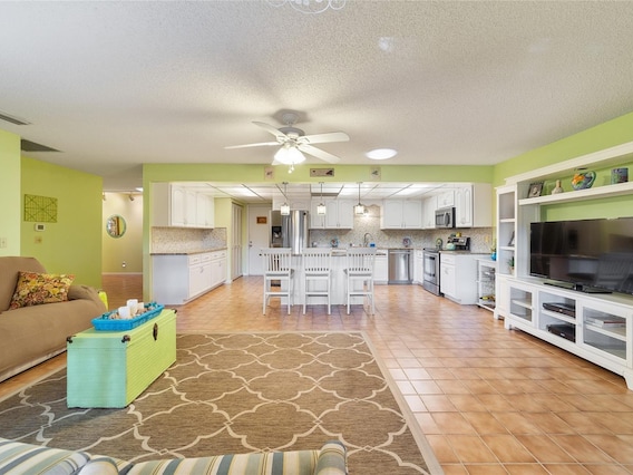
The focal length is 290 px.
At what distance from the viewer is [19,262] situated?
10.7ft

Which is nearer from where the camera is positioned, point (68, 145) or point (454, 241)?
point (68, 145)

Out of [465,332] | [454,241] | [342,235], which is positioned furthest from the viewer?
[342,235]

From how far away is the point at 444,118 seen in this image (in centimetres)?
298

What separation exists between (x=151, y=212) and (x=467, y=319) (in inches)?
211

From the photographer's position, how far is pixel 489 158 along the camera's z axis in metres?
4.56

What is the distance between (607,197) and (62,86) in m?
5.17

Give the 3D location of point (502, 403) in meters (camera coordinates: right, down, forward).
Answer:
(1.37, 1.22, 2.16)

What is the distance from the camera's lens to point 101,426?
1.91m

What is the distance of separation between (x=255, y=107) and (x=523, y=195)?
354 centimetres

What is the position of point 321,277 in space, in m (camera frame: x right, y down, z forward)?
(0.08, 0.63, 4.66)

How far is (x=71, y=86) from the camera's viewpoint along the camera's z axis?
7.72 feet

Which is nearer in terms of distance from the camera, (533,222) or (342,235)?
(533,222)

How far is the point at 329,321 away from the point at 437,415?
231 centimetres

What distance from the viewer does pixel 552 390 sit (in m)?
2.34

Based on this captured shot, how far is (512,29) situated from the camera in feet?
5.49

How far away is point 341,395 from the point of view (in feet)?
7.47

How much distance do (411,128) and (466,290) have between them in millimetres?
3388

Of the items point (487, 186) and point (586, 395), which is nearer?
point (586, 395)

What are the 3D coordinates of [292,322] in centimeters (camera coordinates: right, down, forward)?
(-34, 121, 418)

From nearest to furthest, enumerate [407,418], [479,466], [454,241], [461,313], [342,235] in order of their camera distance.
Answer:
1. [479,466]
2. [407,418]
3. [461,313]
4. [454,241]
5. [342,235]

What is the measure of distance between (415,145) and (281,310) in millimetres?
3236

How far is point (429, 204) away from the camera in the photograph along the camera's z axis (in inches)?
283
